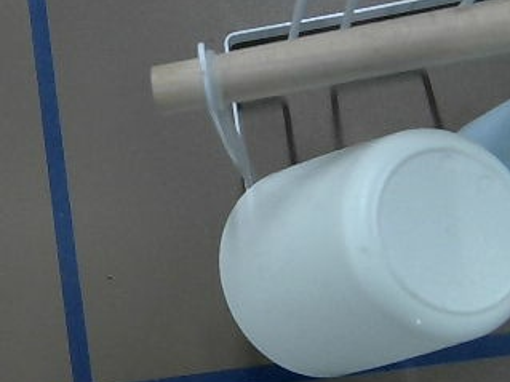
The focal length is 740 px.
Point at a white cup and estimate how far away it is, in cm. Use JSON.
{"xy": [386, 251], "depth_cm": 18.6}
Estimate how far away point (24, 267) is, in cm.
37.8
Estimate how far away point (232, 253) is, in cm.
25.3
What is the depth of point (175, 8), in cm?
37.9
